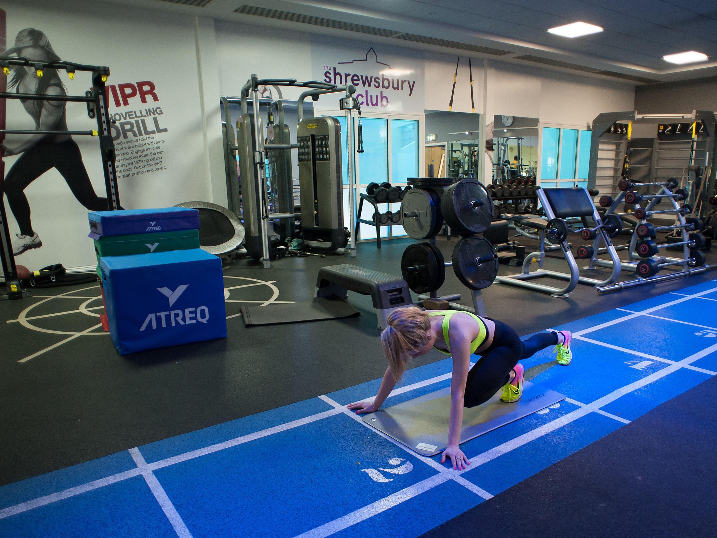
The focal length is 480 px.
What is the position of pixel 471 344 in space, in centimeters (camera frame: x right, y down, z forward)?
(47, 31, 201)

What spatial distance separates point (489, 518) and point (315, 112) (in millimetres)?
6932

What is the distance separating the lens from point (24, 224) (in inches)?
225

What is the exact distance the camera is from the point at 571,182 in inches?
432

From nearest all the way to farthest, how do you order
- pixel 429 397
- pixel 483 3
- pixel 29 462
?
1. pixel 29 462
2. pixel 429 397
3. pixel 483 3

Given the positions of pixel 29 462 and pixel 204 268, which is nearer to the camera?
pixel 29 462

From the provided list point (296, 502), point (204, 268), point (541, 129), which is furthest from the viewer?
point (541, 129)

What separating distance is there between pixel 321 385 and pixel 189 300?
126 cm

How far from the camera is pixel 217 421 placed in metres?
2.38

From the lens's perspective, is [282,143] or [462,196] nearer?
[462,196]

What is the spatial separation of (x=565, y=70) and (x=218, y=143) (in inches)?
299

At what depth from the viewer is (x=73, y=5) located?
18.6 ft

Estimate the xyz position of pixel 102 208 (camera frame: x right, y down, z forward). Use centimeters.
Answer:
(-313, -75, 610)

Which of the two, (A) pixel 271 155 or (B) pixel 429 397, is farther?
(A) pixel 271 155

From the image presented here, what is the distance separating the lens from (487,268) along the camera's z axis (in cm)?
360

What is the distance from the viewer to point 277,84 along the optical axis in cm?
593

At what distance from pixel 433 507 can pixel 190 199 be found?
5.81m

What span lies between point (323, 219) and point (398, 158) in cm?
241

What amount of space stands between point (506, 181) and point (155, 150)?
672cm

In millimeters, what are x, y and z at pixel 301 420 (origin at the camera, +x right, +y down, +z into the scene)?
(-274, 731, 2357)

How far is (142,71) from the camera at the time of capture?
615 cm

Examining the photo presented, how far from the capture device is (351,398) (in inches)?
102

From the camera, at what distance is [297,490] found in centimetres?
183
